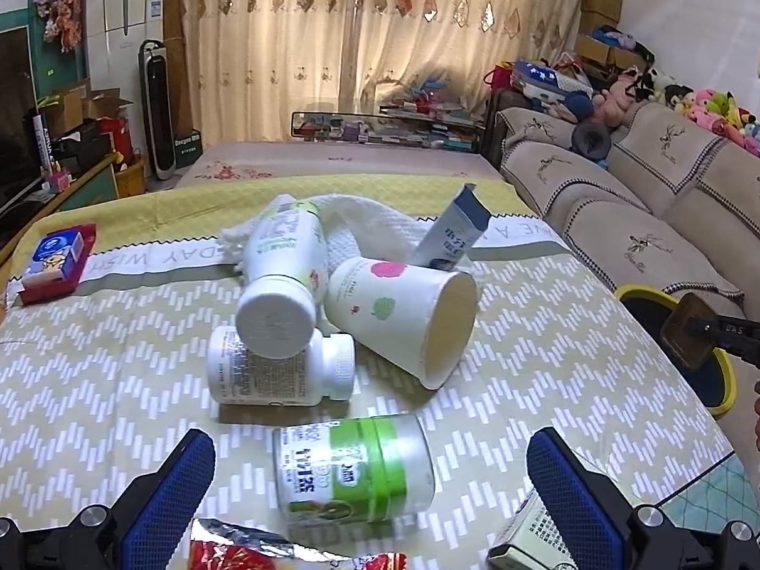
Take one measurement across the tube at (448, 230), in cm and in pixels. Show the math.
Physical size ≈ 2.7 cm
Opposite edges: (435, 219), (470, 248)
Size in pixels = √((470 − 435)² + (248 − 219)²) = 45 px
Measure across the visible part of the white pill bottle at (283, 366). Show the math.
Physical size ≈ 8.1 cm
Opposite edges: (207, 365), (354, 367)
Size in pixels = √((354 − 207)² + (367 − 365)²) = 147 px
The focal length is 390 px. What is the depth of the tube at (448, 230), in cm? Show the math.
Depth = focal length × physical size ÷ size in pixels = 390 × 2.7 ÷ 45 = 23.4 cm
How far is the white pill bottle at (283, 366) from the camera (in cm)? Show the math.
Depth = focal length × physical size ÷ size in pixels = 390 × 8.1 ÷ 147 = 21.5 cm
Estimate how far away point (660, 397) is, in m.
0.256
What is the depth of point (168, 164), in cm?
201.6
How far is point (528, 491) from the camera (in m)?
0.198
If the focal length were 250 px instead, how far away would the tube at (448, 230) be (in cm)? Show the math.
Depth = focal length × physical size ÷ size in pixels = 250 × 2.7 ÷ 45 = 15.0 cm
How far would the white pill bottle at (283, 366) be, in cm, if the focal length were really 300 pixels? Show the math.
Depth = focal length × physical size ÷ size in pixels = 300 × 8.1 ÷ 147 = 16.5 cm
